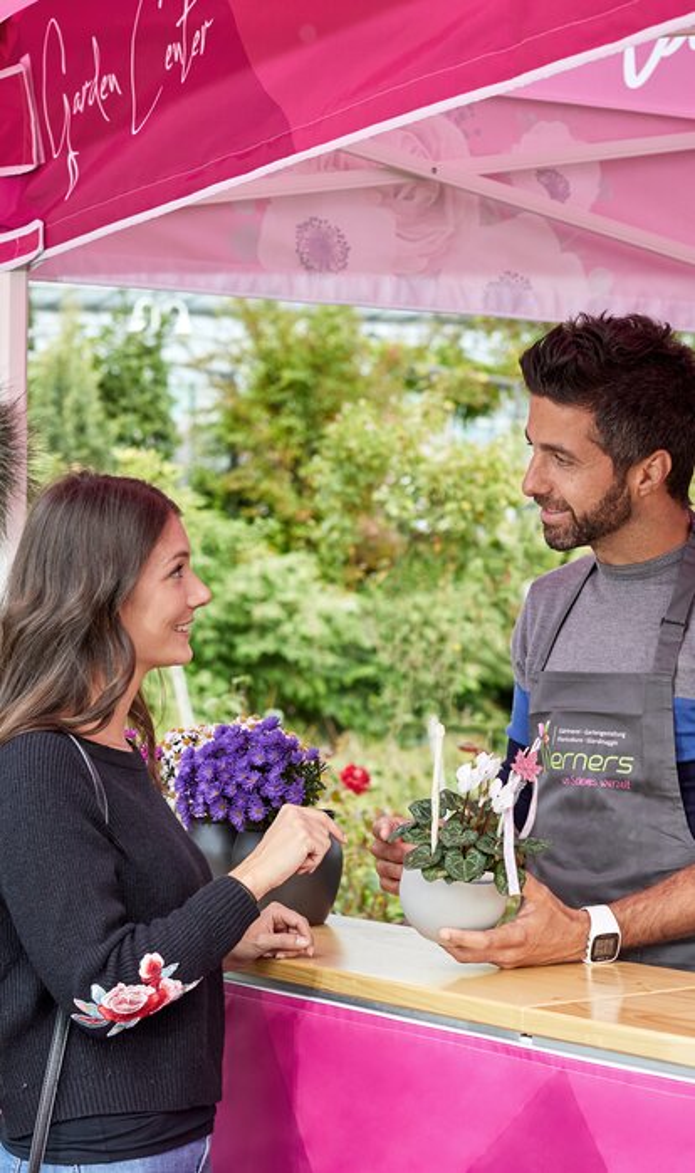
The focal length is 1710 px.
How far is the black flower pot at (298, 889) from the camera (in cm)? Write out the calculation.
Endpoints: (230, 864), (343, 864)
Actual size ≈ 18.5 cm
Apparent size = 343 - 230 = 113 px
Depth = focal length · actual size / apparent size = 1710 · 18.5 / 113 = 280.0 cm
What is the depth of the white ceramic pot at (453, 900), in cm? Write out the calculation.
Endpoints: (399, 900), (508, 907)
Actual size ≈ 15.0 cm
Apparent size = √((508 - 399)² + (907 - 900)²) = 109 px
Depth = focal length · actual size / apparent size = 1710 · 15.0 / 109 = 235.3 cm
